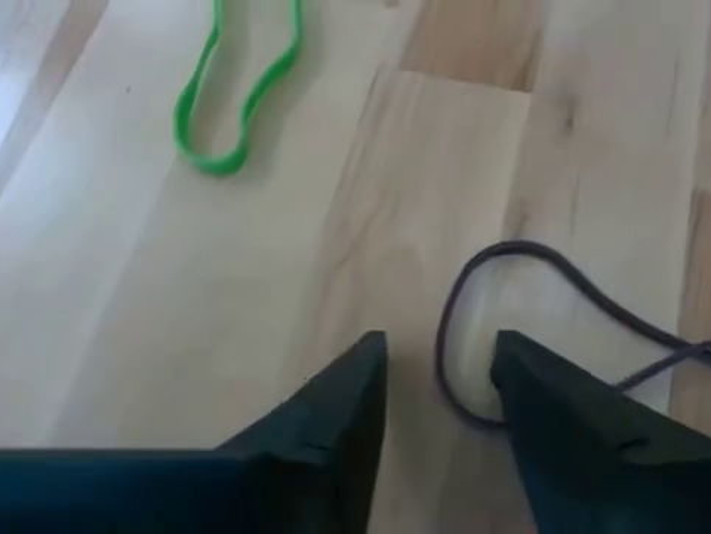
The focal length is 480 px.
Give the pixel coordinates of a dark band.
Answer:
(579,318)

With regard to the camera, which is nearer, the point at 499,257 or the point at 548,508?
the point at 548,508

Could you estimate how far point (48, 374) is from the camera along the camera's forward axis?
0.11 metres

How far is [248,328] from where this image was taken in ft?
0.34

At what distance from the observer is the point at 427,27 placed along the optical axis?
0.12 meters

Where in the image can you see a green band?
(231, 89)

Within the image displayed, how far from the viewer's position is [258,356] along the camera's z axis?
101 millimetres

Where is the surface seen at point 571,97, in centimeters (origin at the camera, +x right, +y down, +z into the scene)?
(4.9, -3.9, 10.5)

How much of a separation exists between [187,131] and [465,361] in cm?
8.4

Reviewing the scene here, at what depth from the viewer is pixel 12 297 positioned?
0.11 metres

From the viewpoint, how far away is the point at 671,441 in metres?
0.06

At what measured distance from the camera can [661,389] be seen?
8.5 centimetres

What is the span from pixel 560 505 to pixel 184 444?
0.234 feet

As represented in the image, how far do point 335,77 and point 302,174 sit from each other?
26mm

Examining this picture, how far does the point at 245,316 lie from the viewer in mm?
104

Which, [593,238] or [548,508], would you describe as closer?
[548,508]

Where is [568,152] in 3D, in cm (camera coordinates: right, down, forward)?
(4.7, -2.5, 10.2)

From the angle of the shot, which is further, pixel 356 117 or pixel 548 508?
pixel 356 117

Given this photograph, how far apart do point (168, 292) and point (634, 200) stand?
0.10m
